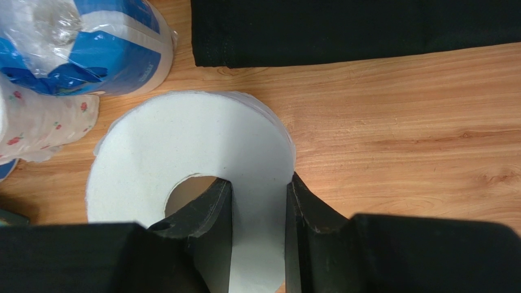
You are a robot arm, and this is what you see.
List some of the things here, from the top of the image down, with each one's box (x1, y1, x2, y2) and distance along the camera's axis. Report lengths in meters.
1. black folded cloth: [191, 0, 521, 68]; 0.262 m
2. blue plastic-wrapped paper roll: [0, 0, 175, 96]; 0.176 m
3. blue plastic object: [0, 0, 161, 96]; 0.186 m

